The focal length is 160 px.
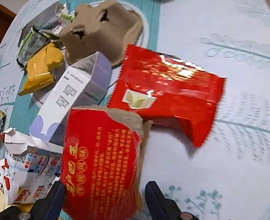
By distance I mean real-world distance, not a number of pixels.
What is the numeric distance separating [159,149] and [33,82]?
0.173 metres

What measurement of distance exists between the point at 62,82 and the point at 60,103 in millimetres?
22

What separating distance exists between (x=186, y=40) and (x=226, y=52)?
0.149 ft

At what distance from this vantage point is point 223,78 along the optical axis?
138 mm

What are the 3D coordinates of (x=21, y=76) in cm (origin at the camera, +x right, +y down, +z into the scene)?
(-19.8, -7.1, 23.7)

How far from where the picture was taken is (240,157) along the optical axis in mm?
116

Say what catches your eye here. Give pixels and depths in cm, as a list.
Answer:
- red foil packet (168, 88): 13.9 cm
- torn red box (101, 168): 8.8 cm
- brown pulp tray (101, 29): 14.8 cm

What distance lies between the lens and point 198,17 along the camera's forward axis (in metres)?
0.168

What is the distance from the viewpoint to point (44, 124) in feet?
0.459

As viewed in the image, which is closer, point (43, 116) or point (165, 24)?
point (43, 116)

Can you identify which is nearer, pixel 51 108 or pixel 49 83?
pixel 51 108

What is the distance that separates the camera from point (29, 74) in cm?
18.0

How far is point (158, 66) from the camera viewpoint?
149 millimetres

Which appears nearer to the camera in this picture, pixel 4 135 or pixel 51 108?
pixel 4 135

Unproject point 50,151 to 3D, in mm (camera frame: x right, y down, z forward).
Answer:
(-74, 35, 126)

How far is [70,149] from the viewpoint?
0.091m

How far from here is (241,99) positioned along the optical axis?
0.130m
